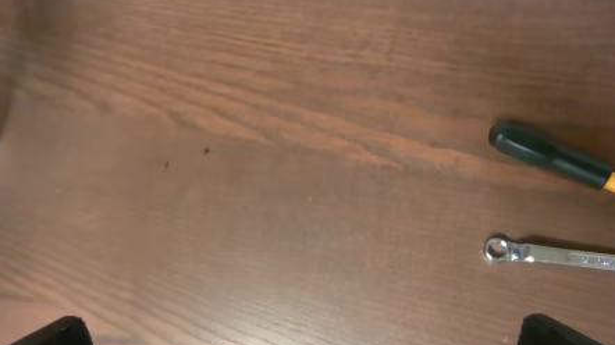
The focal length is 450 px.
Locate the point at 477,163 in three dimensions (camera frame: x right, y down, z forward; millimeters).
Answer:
(121, -6, 325)

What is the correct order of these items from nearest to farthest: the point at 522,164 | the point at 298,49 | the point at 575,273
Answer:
the point at 575,273 < the point at 522,164 < the point at 298,49

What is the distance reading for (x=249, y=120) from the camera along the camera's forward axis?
380 millimetres

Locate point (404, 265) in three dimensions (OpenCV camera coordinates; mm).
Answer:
(68, 66, 320)

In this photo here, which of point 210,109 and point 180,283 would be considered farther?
point 210,109

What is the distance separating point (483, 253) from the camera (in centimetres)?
30.9

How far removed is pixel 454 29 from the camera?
354 millimetres

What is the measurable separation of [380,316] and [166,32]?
31.8 cm

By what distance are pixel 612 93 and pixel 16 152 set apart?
515mm

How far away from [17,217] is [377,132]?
0.345 metres

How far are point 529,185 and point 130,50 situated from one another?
36.7cm

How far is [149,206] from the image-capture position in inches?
15.13

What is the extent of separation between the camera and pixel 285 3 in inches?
15.74

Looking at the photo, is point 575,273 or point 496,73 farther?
point 496,73

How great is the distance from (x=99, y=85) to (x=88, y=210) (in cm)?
12.3

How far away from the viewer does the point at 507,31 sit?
1.127 feet

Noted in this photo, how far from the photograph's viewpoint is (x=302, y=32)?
38.8cm

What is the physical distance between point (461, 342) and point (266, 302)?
14.0 centimetres

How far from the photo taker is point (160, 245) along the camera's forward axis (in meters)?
0.373

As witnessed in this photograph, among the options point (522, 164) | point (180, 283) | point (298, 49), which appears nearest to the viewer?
point (522, 164)

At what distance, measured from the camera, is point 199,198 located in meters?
0.374

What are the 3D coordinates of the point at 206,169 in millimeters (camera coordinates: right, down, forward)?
(-85, -3, 379)

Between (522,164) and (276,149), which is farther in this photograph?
(276,149)
